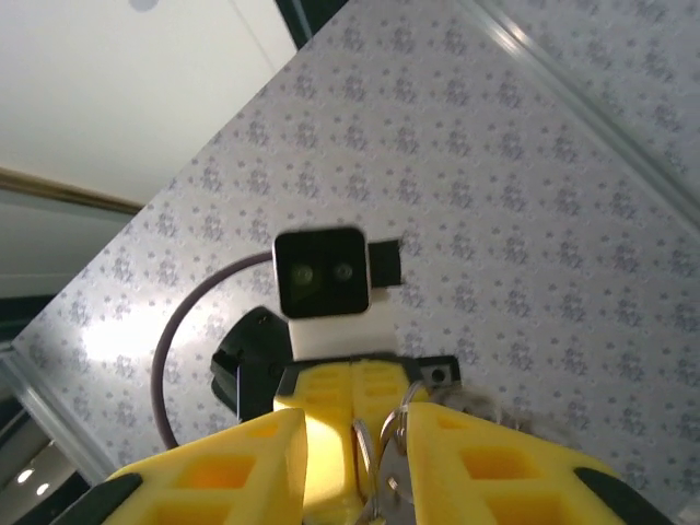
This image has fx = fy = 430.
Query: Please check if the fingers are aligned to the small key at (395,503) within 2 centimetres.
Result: No.
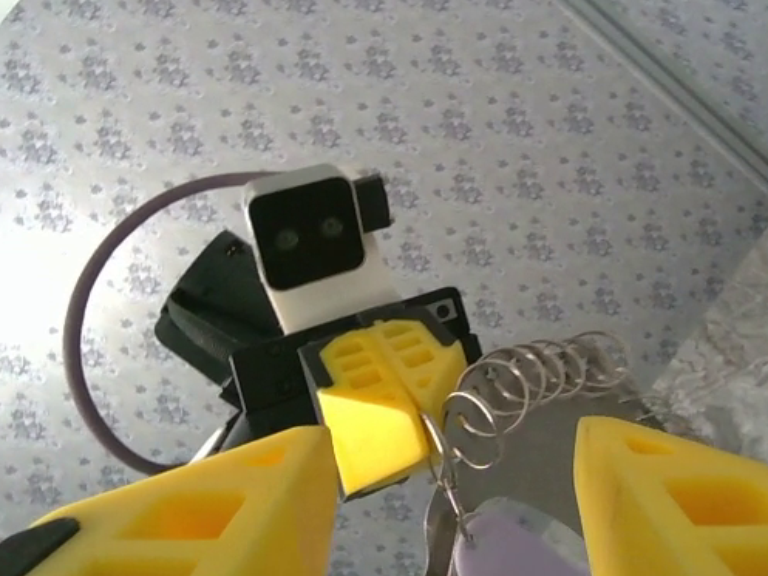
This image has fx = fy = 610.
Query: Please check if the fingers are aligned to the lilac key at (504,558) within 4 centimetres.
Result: No.
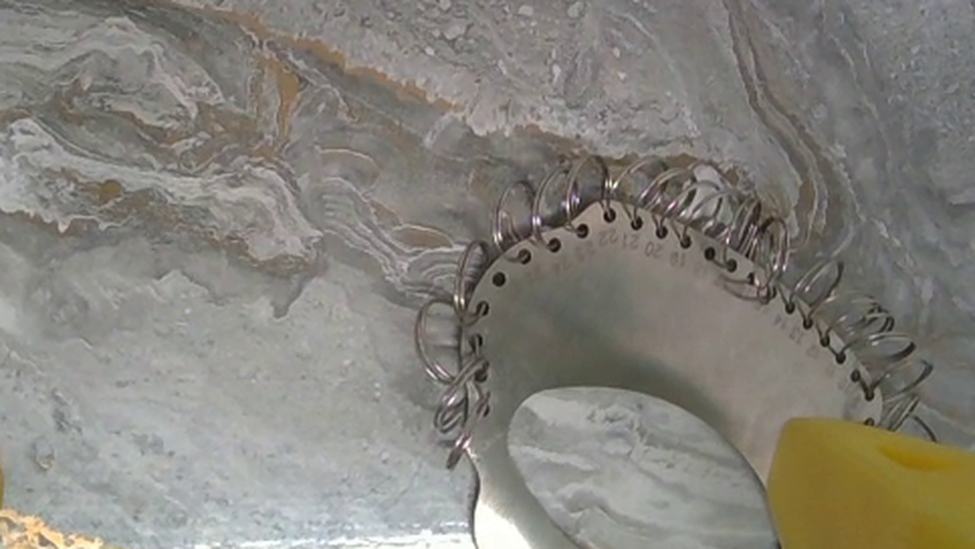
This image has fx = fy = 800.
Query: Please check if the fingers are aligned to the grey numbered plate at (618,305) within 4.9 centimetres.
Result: No.
